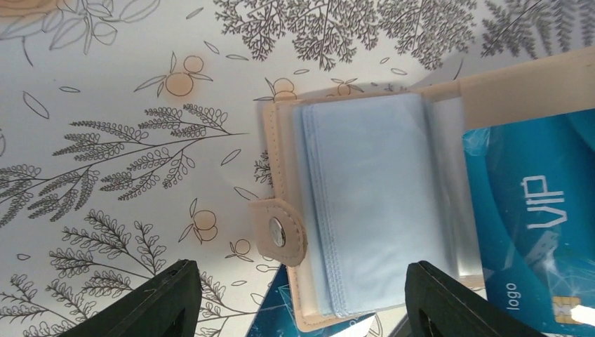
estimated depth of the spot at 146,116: 129 millimetres
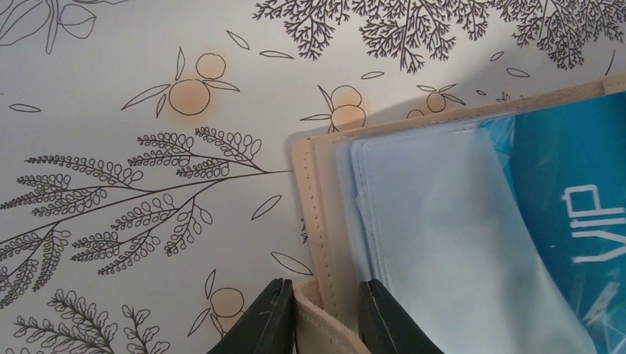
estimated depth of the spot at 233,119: 100 millimetres
